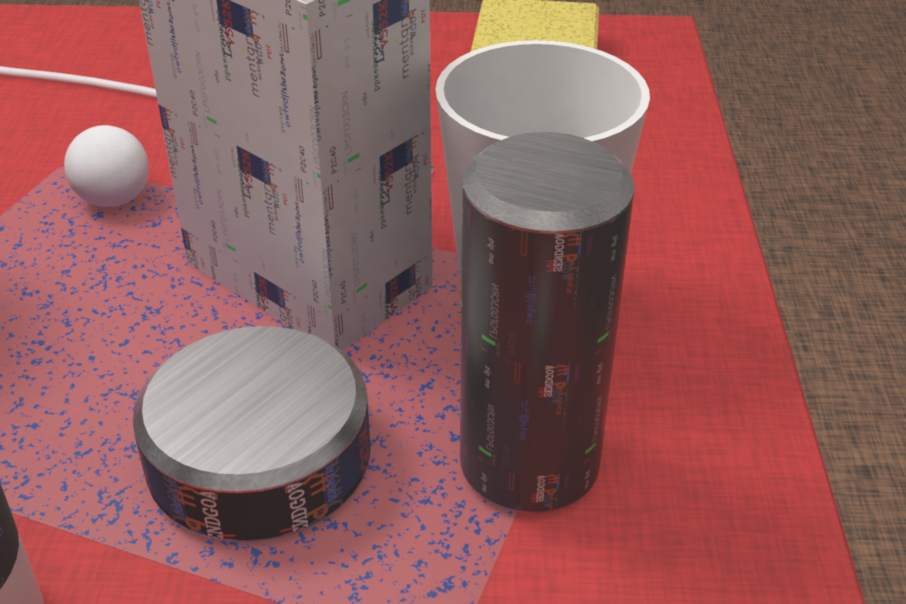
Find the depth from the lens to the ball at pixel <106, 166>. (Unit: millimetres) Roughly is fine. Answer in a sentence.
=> The depth is 542 mm.
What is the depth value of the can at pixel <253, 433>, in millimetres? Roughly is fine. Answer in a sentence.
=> That's 400 mm.
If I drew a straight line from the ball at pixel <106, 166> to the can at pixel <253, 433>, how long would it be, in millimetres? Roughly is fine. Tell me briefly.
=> Straight line: 203 mm.
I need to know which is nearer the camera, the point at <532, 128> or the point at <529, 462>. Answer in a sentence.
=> I'd say the point at <529, 462>.
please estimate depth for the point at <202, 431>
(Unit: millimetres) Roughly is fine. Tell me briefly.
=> Depth: 401 mm.
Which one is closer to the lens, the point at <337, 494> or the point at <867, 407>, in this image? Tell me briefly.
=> The point at <337, 494>, by the look of it.
